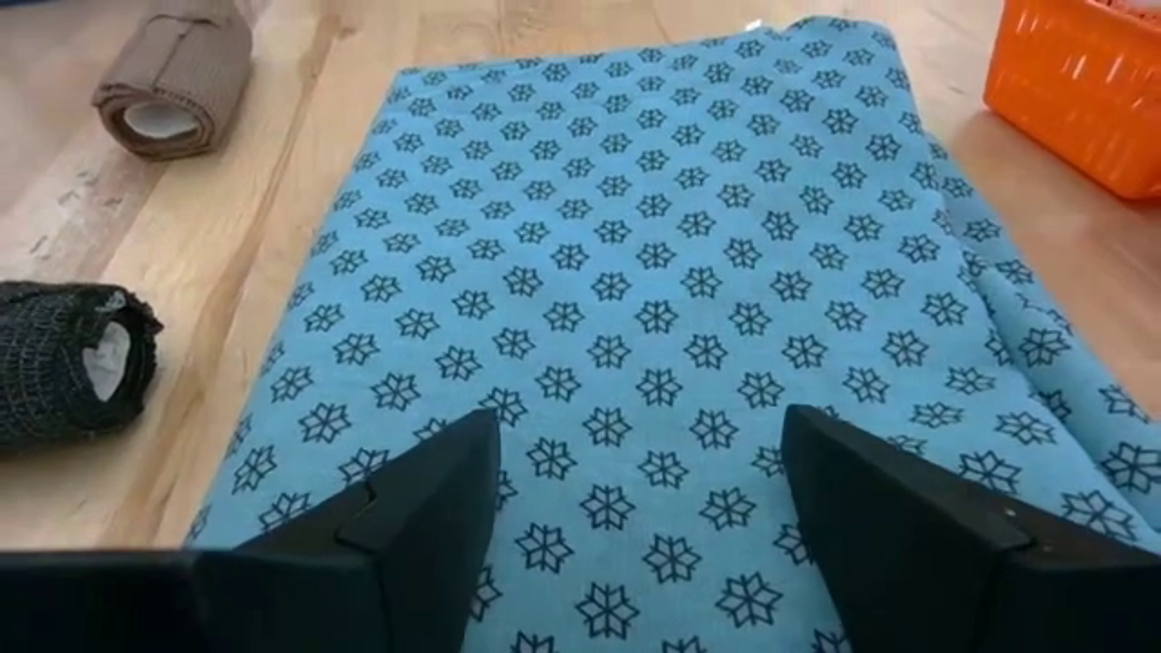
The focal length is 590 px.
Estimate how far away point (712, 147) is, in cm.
16.1
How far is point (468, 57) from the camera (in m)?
0.294
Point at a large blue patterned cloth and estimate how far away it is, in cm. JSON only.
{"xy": [663, 242], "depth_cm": 14.2}
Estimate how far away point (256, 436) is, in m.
0.107
